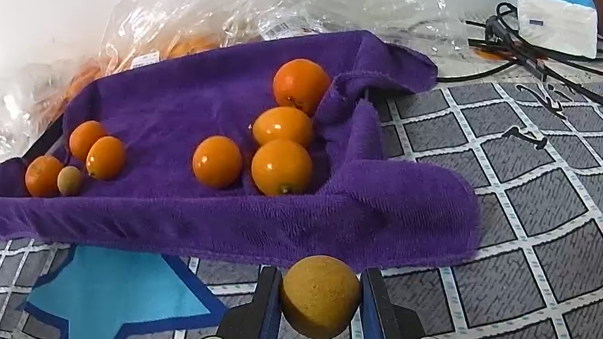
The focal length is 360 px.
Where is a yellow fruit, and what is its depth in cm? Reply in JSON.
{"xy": [321, 294], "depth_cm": 10.7}
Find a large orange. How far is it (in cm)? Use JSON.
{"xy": [283, 168], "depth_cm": 18.5}
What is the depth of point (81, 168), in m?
0.27
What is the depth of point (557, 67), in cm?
26.6
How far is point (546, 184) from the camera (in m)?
0.17
